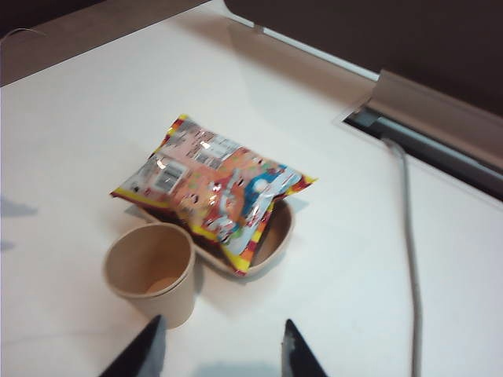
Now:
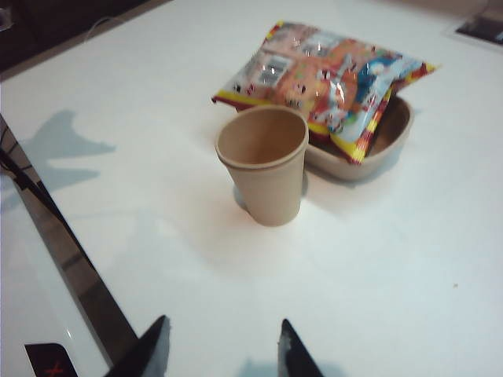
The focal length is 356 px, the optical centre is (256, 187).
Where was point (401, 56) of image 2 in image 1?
[283, 170]
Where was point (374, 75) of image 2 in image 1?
[257, 192]
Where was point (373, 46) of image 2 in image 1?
[260, 159]
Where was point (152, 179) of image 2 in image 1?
[45, 273]
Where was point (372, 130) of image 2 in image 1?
[256, 240]
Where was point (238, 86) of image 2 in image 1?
[136, 186]
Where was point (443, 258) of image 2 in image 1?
hidden
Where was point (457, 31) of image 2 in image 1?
[344, 120]
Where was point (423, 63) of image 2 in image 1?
[302, 176]
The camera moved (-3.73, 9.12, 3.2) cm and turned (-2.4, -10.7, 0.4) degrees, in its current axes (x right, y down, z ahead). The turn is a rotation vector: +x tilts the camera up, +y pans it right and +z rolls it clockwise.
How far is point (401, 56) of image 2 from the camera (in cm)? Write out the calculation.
Match in image 1: (283, 170)
Lens distortion: small
Without the rotation = (283, 170) rotated by (2.4, 10.7, -0.4) degrees = (352, 154)
Disparity in y = 154 - 56 = 98 px
Pixels from centre = 154 - 187 = -33 px
Depth = (focal length * move down - pixels from centre * move ahead) / disparity = (356 * 9.12 - (-33) * 3.2) / 98 = (3246.72 - (-105.6)) / 98 = 3352.32 / 98 = 34.2 cm
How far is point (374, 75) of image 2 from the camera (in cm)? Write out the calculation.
Match in image 1: (257, 192)
Lens distortion: small
Without the rotation = (257, 192) rotated by (2.4, 10.7, -0.4) degrees = (324, 177)
Disparity in y = 177 - 75 = 102 px
Pixels from centre = 177 - 187 = -10 px
Depth = (focal length * move down - pixels from centre * move ahead) / disparity = (356 * 9.12 - (-10) * 3.2) / 102 = (3246.72 - (-32)) / 102 = 3278.72 / 102 = 32.1 cm
